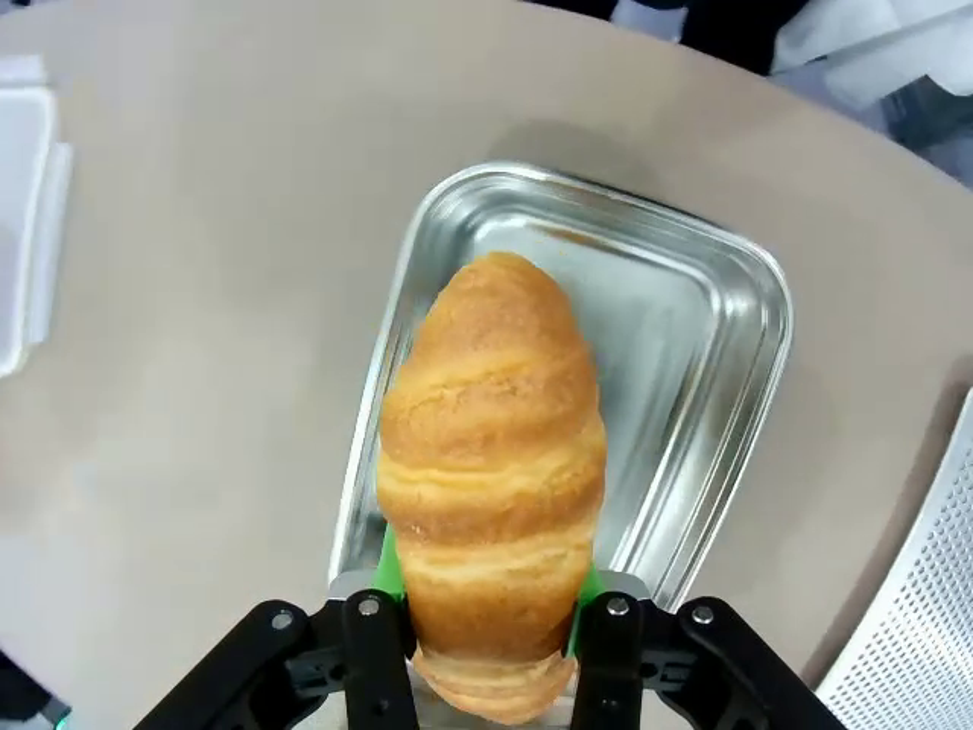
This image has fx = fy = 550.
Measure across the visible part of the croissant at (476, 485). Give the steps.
True span ≈ 4.6 cm
Opposite edges: (375, 477), (603, 496)
Apparent span = √((603 − 375)² + (496 − 477)²) = 229 px
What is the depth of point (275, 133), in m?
0.217
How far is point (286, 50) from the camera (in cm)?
20.8
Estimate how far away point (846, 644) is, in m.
0.233
